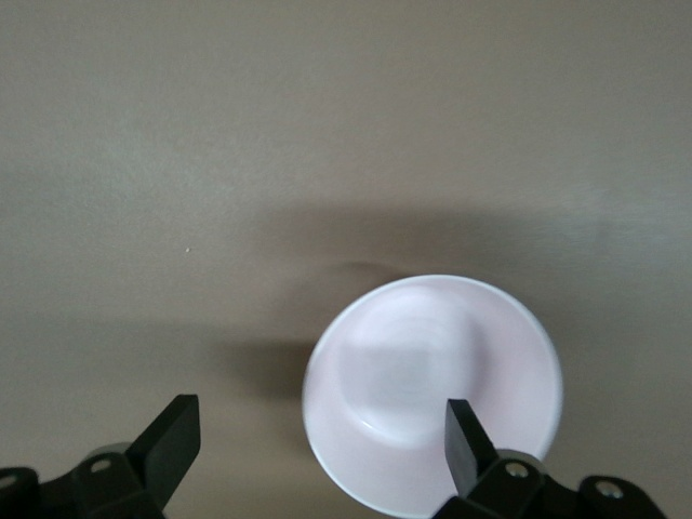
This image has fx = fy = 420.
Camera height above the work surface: 22 centimetres
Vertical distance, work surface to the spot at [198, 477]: 0 centimetres
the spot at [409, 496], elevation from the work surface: 3 centimetres
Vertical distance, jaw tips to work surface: 7 centimetres
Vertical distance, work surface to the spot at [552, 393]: 4 centimetres
